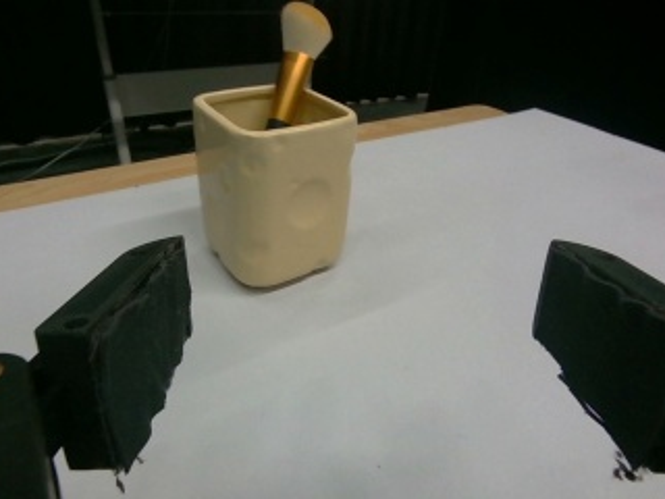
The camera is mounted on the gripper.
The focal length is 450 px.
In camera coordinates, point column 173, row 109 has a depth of 173.0 cm.
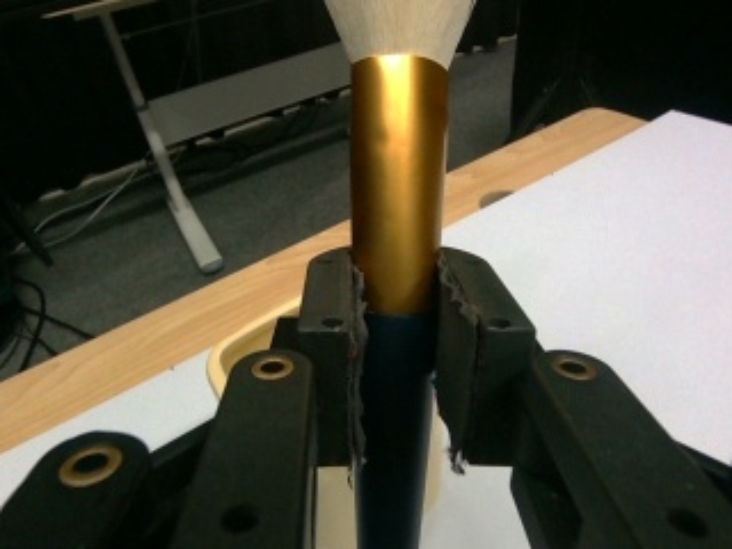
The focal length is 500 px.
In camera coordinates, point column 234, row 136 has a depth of 218.2 cm.
